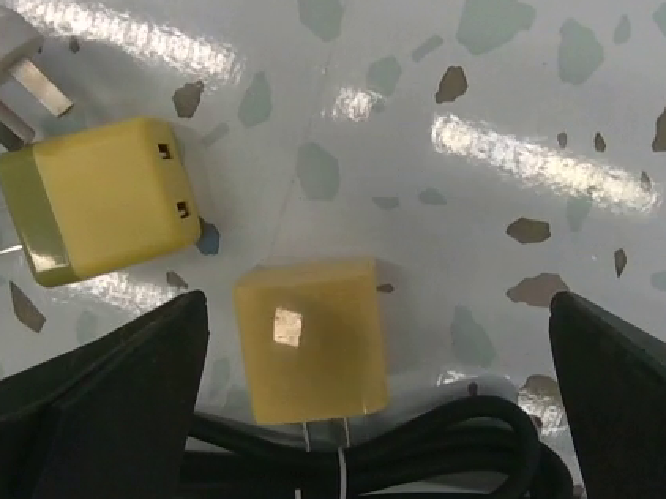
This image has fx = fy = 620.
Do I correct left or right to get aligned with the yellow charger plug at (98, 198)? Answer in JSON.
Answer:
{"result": "left"}
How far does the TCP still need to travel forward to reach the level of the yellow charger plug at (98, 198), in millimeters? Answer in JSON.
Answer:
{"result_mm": 35}
